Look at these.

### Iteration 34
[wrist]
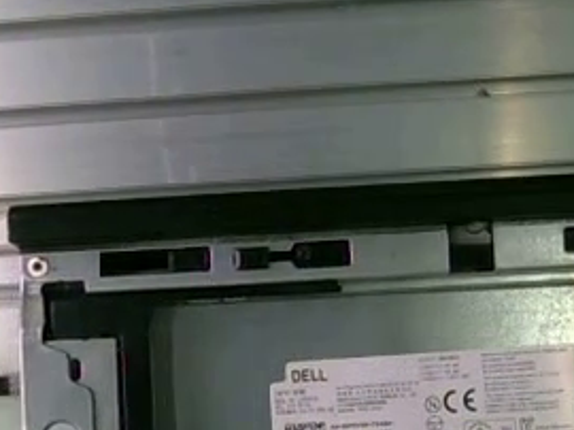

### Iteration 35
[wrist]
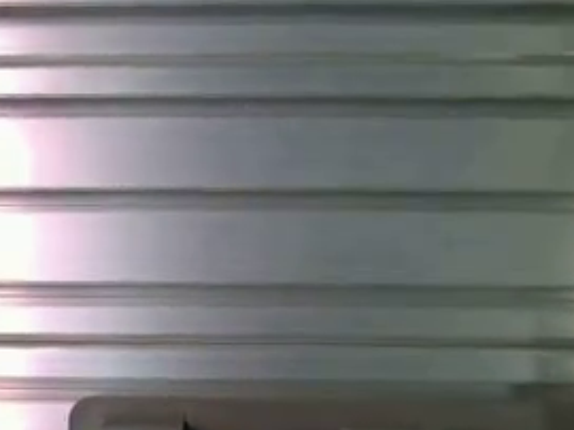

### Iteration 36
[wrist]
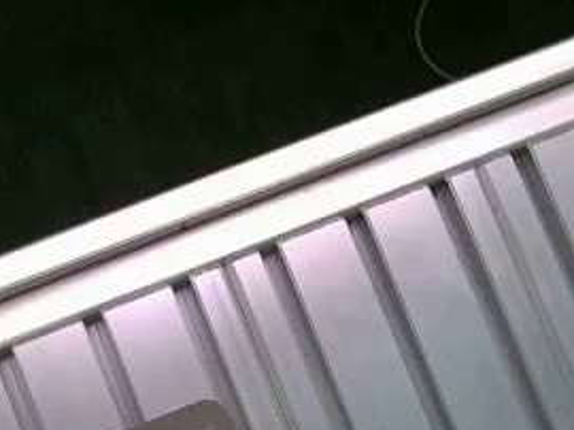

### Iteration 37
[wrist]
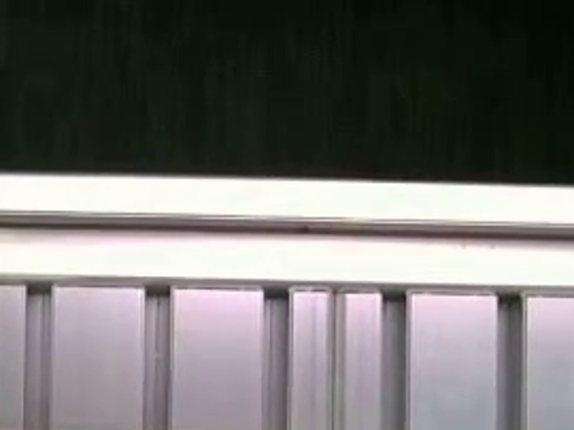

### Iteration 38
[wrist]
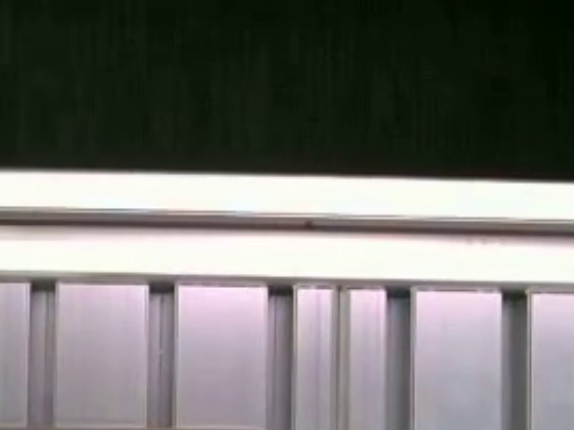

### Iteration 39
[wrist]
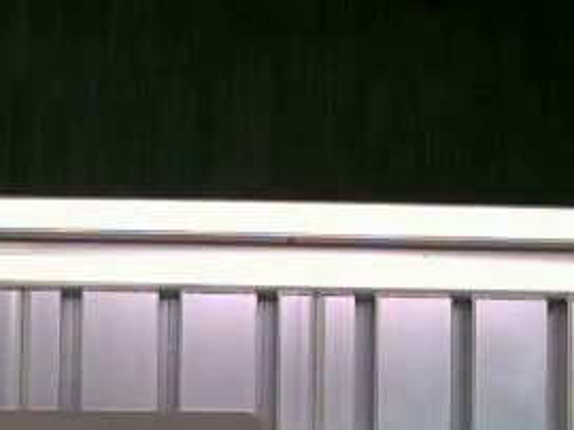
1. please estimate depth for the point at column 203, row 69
120.1 cm
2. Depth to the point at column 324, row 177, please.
120.5 cm
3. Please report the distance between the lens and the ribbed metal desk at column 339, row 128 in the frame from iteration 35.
36.5 cm
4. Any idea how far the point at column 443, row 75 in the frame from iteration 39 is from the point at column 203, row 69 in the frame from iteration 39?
33.7 cm
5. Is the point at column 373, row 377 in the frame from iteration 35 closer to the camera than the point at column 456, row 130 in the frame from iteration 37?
yes
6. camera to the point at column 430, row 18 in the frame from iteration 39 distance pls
126.1 cm
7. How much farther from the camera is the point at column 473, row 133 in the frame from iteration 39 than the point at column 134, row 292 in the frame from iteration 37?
97.2 cm
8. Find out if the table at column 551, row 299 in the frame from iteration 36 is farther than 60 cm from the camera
no
